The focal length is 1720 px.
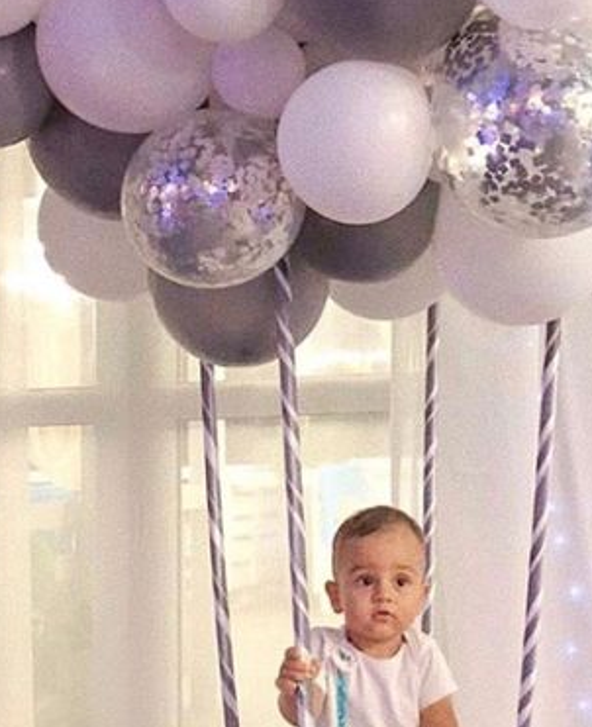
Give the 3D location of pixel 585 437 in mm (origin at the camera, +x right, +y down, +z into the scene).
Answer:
(547, 141, 3251)

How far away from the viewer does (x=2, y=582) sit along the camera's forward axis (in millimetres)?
3802

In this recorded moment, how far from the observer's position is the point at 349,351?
3.62 metres

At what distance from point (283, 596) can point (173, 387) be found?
1.65 ft

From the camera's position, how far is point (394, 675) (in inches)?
94.4

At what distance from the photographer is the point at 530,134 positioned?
1.77 metres

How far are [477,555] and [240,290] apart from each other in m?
1.21

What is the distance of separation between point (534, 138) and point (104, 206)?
0.67m

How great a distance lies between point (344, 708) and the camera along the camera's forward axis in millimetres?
2374

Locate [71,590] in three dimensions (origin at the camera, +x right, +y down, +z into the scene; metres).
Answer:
(-0.49, 0.49, 3.83)

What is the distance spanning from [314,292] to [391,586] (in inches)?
16.9

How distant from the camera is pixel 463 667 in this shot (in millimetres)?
3247

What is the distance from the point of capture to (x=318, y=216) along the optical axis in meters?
2.14

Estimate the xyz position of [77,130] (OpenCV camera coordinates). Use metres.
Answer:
(-0.28, -0.30, 2.20)

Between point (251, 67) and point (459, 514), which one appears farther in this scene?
point (459, 514)

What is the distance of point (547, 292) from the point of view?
2053 mm

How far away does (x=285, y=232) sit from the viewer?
2012 mm

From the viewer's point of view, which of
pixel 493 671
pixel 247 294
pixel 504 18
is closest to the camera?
pixel 504 18

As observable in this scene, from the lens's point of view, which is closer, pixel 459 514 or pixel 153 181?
pixel 153 181

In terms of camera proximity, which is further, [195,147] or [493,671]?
[493,671]

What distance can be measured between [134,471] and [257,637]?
1.45 feet

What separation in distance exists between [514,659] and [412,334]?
0.64 metres

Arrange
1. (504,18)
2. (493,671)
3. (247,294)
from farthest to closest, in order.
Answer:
(493,671), (247,294), (504,18)
